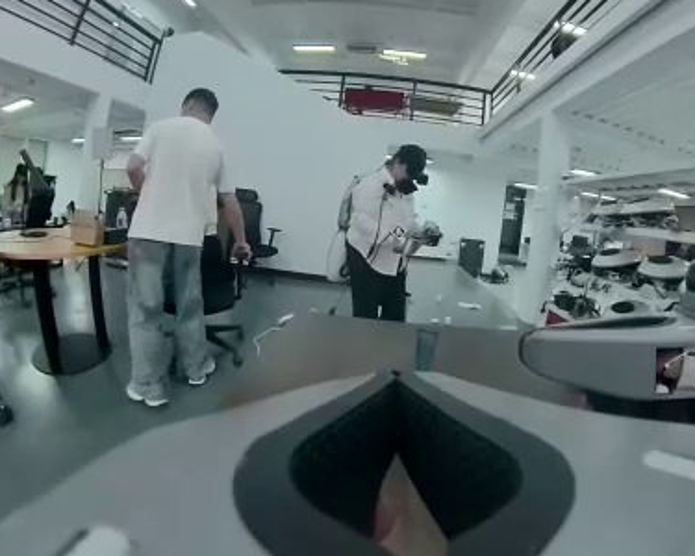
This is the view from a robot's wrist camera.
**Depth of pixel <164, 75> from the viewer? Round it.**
Approx. 3.3 m

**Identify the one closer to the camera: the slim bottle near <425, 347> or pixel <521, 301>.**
The slim bottle near <425, 347>

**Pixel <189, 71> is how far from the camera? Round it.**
Approx. 3.2 m

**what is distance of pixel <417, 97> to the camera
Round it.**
Approx. 4.5 m

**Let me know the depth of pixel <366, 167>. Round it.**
Approx. 3.5 m

